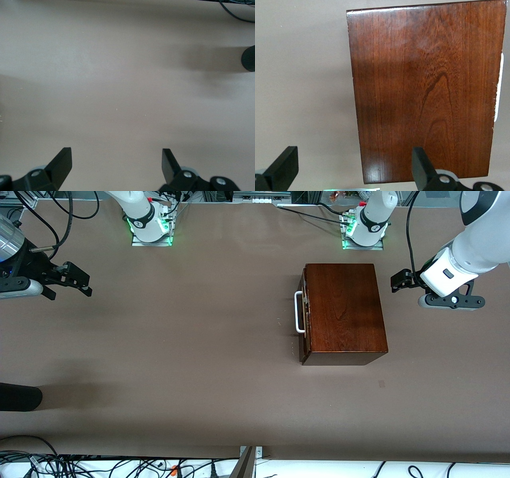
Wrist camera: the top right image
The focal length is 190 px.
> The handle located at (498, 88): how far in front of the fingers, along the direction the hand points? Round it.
0.18 m
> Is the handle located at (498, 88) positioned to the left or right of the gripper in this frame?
Right
